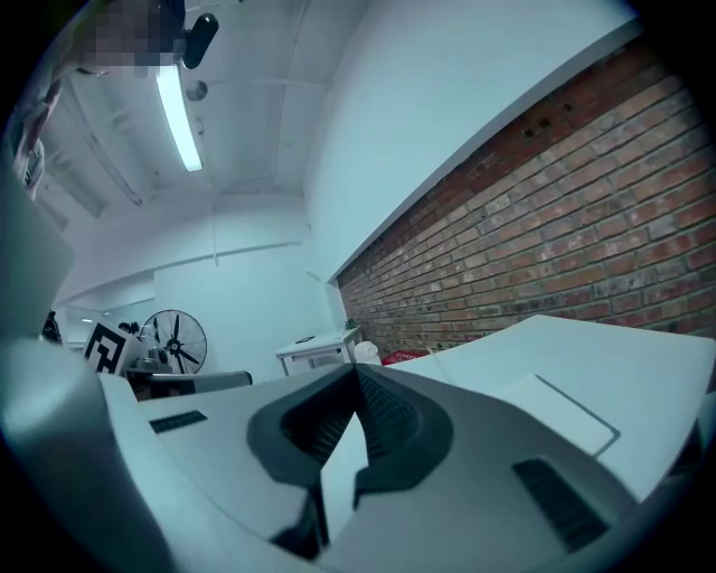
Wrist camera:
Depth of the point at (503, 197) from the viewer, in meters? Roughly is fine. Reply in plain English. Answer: About 0.5 m from the camera.
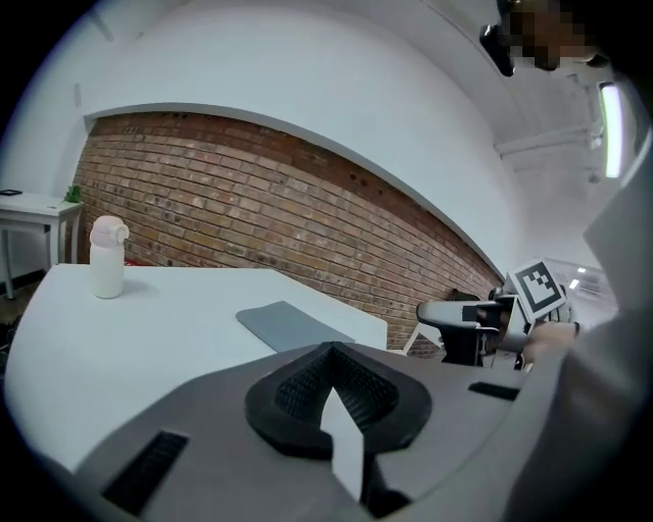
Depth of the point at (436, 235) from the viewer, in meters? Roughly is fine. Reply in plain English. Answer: About 1.0 m from the camera.
